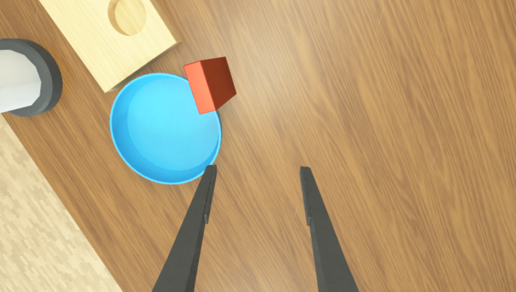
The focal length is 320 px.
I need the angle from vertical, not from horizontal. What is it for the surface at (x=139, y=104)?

90°

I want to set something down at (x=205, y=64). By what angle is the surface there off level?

90°

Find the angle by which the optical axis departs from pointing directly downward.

18°

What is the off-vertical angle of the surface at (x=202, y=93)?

90°

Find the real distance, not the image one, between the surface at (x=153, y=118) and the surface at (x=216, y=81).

127 millimetres

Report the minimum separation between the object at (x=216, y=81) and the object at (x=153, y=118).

8 millimetres

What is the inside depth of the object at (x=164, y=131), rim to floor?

24 millimetres

